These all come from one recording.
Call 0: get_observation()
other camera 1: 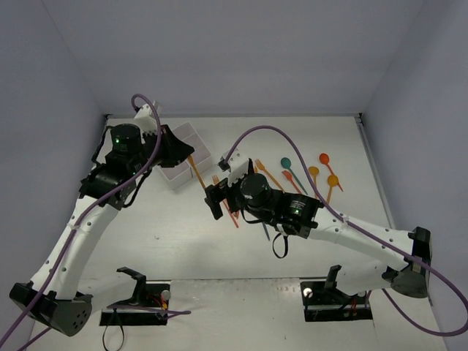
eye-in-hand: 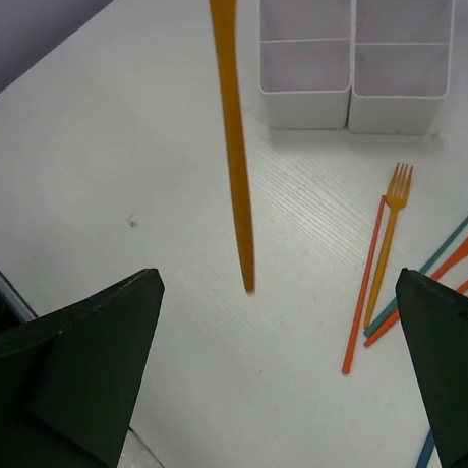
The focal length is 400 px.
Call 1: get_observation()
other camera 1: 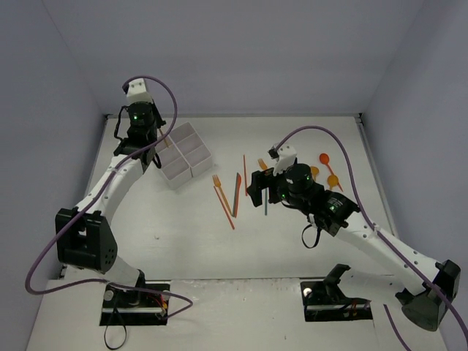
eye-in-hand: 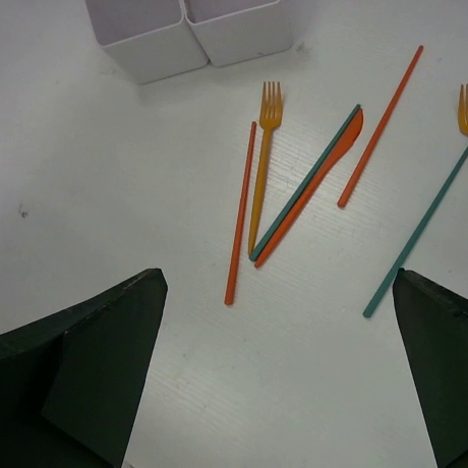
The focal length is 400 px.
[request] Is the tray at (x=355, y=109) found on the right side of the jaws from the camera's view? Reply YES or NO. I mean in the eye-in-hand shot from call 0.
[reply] YES
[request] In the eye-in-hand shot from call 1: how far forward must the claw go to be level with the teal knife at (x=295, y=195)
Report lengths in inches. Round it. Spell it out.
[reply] eight inches
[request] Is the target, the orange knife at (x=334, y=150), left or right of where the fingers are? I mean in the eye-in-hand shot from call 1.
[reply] right
